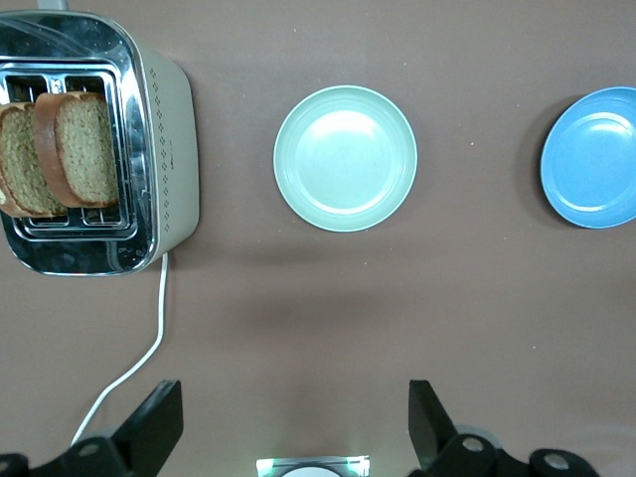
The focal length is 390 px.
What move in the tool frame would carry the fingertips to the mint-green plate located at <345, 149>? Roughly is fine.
right 4 cm, up 16 cm, forward 40 cm
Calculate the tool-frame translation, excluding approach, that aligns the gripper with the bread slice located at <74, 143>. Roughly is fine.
left 21 cm, up 13 cm
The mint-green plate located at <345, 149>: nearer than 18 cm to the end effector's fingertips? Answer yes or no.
no
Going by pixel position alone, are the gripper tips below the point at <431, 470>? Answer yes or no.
no
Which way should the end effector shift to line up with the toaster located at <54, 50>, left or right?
left
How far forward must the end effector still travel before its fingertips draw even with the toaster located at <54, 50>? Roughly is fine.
20 cm
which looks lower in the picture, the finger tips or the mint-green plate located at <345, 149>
the finger tips
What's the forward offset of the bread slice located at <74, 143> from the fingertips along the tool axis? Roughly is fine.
19 cm
